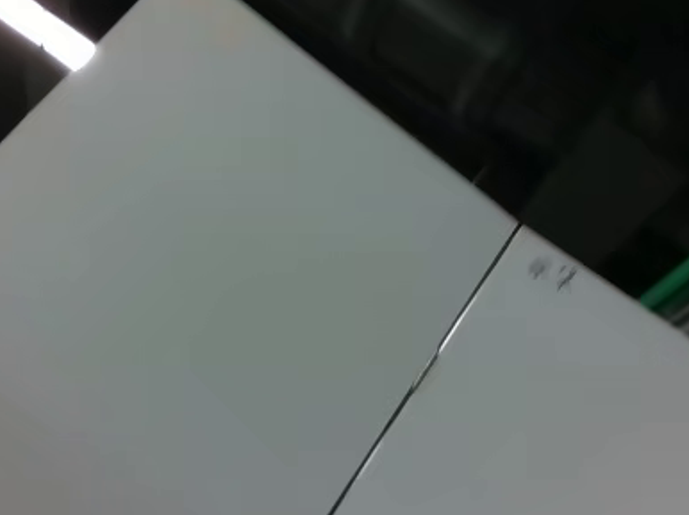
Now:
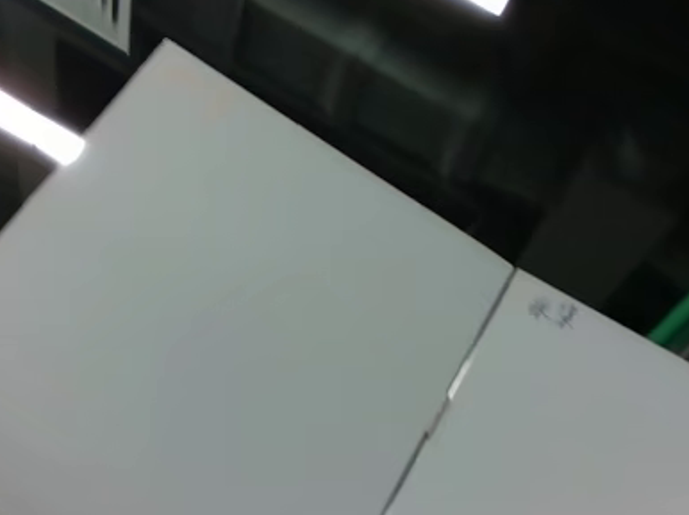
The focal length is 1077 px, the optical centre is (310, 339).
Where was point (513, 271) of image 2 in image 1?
[516, 228]
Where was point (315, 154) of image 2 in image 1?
[325, 89]
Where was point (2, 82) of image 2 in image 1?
out of view
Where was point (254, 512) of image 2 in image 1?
[234, 450]
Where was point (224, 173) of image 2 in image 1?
[230, 102]
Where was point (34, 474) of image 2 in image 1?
[16, 396]
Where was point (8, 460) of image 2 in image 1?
out of view
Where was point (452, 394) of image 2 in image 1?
[441, 350]
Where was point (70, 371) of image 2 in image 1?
[59, 294]
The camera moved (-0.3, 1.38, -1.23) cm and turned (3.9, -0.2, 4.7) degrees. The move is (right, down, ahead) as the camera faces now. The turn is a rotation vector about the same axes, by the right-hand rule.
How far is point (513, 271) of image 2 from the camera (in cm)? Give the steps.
Same point in image 1: (516, 228)
Lens distortion: small
Without the rotation = (516, 228) rotated by (-3.9, 0.2, -4.7) degrees = (512, 285)
Shift in y = 285 - 271 = 14 px
Pixels from centre = 285 - 339 = -54 px
Depth = (focal length · move down - pixels from centre · move ahead) / shift = (1077 · 1.38 - (-54) · (-1.23)) / 14 = (1486.26 - 66.42) / 14 = 1419.84 / 14 = 101.4 cm
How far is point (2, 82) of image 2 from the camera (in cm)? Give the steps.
Same point in image 1: out of view, so can't triangulate
Depth by eye ≈ 415.8 cm
